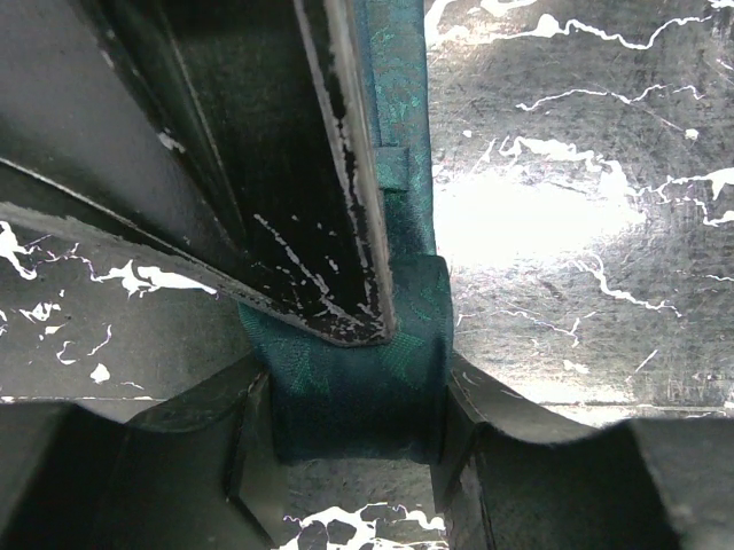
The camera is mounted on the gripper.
(1) From this vantage point, how far off is the spot at pixel (288, 170) (mm)?
Solution: 62 mm, roughly.
(2) From this vantage point, how far off is the spot at pixel (385, 50) (mm)?
Solution: It's 148 mm away.
(3) Range to the spot at pixel (158, 38) (mm)?
Solution: Depth: 49 mm.
(4) Between the spot at pixel (385, 50) and the spot at pixel (710, 301), how far is it (mm)?
Solution: Roughly 139 mm.
(5) Find the real distance, not the image one, between the spot at pixel (453, 268) and the spot at pixel (288, 170). [mm]
Solution: The distance is about 98 mm.
